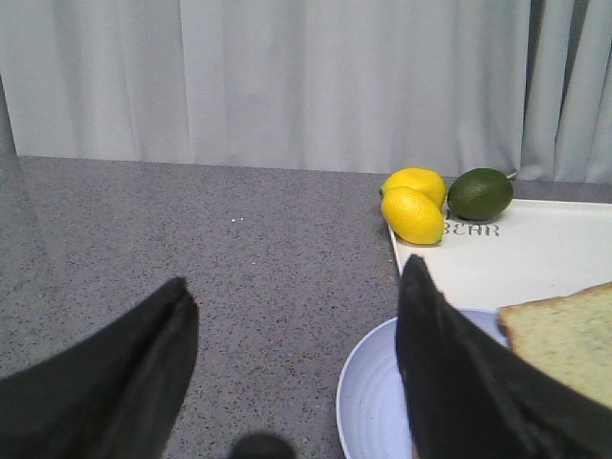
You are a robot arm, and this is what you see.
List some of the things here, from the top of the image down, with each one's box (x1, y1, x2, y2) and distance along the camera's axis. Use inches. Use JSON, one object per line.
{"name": "yellow lemon", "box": [380, 167, 447, 208], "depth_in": 23.4}
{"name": "green avocado", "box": [447, 168, 514, 221], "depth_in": 23.3}
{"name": "yellow lemon", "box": [382, 186, 445, 245], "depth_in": 21.4}
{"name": "white tray", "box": [389, 200, 612, 311], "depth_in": 22.4}
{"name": "bread slice", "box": [497, 282, 612, 408], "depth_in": 10.6}
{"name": "light blue plate", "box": [337, 310, 507, 459], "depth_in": 13.4}

